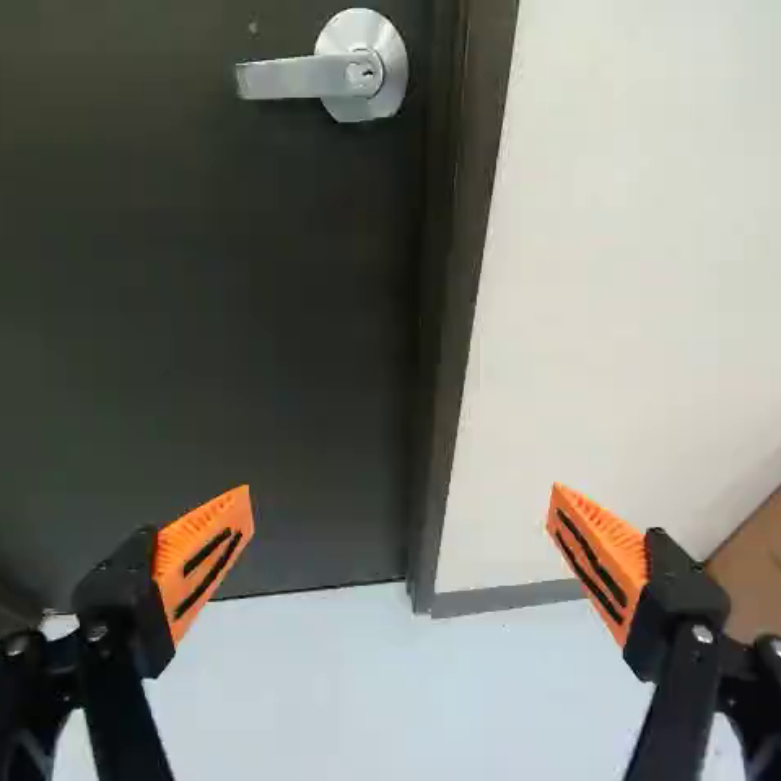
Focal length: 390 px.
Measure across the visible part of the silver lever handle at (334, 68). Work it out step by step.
Physical size: about 14.8 cm
Endpoints: (237, 82), (408, 58)
Apparent size = sqrt((408 - 237)^2 + (82 - 58)^2) = 173 px
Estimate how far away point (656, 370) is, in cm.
51.8
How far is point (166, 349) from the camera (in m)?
0.520
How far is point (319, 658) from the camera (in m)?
0.845
